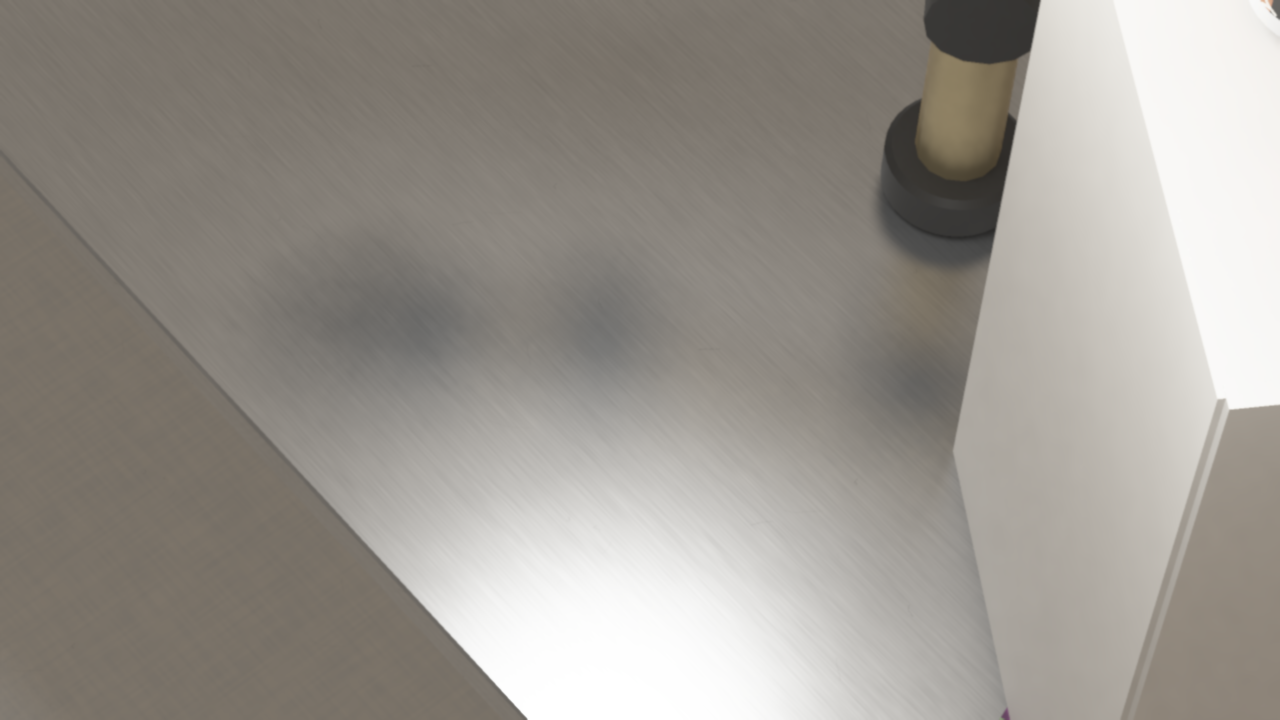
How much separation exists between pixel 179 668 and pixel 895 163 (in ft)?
3.597

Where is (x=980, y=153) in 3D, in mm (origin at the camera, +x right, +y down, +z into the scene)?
(198, -120, 2116)

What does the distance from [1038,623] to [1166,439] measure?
0.328 m

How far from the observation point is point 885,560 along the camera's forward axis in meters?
2.034

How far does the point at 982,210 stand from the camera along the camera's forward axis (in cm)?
213.3

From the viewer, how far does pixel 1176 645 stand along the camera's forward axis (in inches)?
64.71

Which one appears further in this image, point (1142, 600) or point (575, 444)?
point (575, 444)

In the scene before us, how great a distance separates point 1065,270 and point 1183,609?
0.653 feet

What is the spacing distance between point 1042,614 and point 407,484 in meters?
0.388

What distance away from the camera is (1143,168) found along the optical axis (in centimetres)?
156.4

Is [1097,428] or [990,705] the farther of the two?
[990,705]

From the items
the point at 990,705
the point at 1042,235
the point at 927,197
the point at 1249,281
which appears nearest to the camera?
the point at 1249,281

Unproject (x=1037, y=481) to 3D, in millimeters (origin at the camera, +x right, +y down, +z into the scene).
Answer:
(201, 62, 1849)

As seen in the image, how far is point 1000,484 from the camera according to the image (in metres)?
1.946

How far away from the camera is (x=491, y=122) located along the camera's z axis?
86.28 inches

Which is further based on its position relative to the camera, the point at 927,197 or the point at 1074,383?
the point at 927,197

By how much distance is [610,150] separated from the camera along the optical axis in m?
2.183

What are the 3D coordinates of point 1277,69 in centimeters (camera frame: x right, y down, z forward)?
(27.5, -12.5, 157.1)

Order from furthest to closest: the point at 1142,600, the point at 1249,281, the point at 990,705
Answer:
1. the point at 990,705
2. the point at 1142,600
3. the point at 1249,281

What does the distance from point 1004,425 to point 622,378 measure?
268 mm

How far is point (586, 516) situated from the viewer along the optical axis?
2044 millimetres

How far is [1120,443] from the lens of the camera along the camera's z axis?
65.23 inches

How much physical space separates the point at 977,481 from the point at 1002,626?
0.277ft
